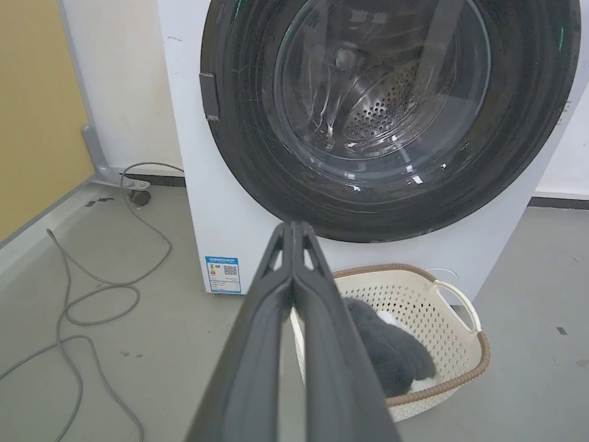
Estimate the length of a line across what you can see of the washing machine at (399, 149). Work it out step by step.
Actual span: about 59.4 cm
Edge pixels: (181, 149), (554, 149)
Span in pixels = 554 - 181 = 373 px
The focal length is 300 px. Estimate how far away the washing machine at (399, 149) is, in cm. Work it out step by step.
Depth = focal length * actual span / span in pixels = 300 * 59.4 / 373 = 47.8 cm
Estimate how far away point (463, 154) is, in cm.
45.3
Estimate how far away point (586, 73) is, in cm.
39.4
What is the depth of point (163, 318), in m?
0.662
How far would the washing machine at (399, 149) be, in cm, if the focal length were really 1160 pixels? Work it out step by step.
Depth = focal length * actual span / span in pixels = 1160 * 59.4 / 373 = 184.7 cm
